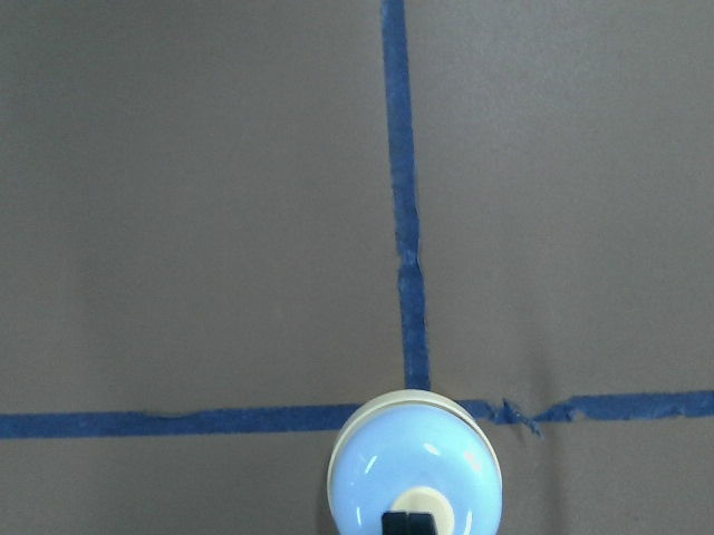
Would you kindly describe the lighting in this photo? The lighting is rather dim overall, with a few bright reflections on the shiny round object.
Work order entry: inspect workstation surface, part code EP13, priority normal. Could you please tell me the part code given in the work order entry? The part code given in the work order is EP13.
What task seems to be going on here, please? Possibly reaching for or pressing a round object
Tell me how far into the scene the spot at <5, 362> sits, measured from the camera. 21.5 centimeters
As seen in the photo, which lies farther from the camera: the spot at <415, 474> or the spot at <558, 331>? The spot at <558, 331>
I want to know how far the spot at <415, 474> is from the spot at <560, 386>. 7.3 centimeters
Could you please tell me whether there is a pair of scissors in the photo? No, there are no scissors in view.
